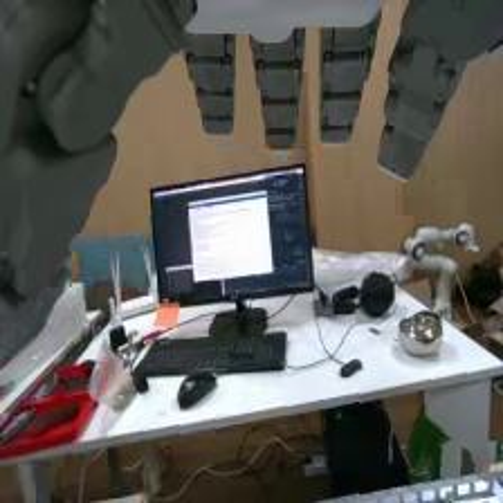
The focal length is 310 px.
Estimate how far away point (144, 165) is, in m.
2.71
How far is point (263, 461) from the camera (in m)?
1.60
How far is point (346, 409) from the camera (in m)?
1.09
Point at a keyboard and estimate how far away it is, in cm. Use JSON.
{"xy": [214, 353], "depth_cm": 92.7}
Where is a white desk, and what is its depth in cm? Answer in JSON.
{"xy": [302, 394], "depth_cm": 74.2}
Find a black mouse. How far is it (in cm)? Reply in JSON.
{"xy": [196, 389], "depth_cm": 77.3}
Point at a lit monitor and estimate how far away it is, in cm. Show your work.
Pixel: (234, 236)
Opposite edges: (157, 260), (312, 245)
Span in the image = √((312 - 157)² + (260 - 245)²) = 156 px
Actual span ≈ 53.9 cm
Depth = focal length × actual span / span in the image = 310 × 53.9 / 156 = 107.1 cm
